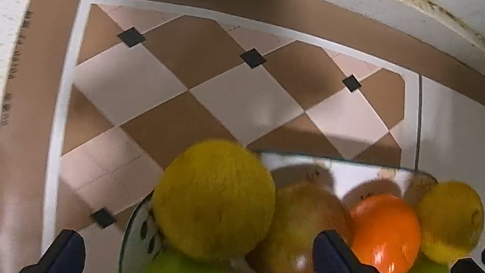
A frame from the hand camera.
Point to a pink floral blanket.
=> Not in the image
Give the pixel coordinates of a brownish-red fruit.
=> (x=297, y=237)
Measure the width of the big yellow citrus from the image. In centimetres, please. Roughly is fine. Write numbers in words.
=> Five centimetres
